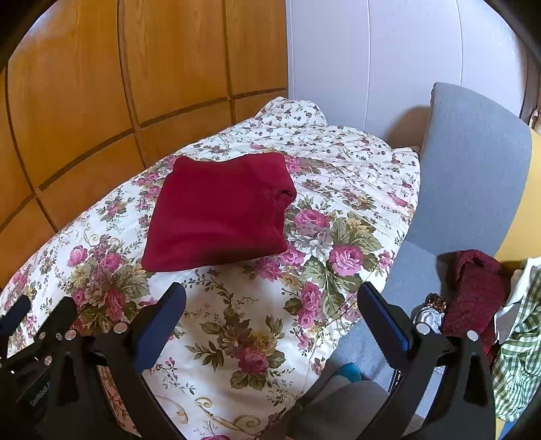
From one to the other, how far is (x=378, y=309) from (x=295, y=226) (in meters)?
0.239

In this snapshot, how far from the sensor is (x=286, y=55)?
753 mm

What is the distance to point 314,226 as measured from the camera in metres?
0.318

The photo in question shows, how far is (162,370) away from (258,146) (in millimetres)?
581

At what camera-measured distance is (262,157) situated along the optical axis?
35.4 centimetres

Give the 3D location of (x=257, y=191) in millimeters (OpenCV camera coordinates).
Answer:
(-16, -50, 285)

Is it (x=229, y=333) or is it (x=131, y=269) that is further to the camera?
(x=131, y=269)

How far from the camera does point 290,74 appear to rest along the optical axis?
0.817 metres

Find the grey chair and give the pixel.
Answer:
[473,169]

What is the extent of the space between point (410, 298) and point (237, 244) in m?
0.467

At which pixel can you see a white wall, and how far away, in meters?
(372, 61), 0.571 meters

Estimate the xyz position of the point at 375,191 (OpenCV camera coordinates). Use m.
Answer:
(0.222, -0.075, 0.396)

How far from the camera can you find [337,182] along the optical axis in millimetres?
411

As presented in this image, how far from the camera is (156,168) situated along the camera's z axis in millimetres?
501

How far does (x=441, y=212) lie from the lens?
1.488 feet

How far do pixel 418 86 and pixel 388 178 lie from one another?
52.8 cm

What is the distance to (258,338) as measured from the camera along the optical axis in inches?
8.05

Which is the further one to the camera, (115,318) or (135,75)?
(135,75)

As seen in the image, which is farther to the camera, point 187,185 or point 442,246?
point 442,246
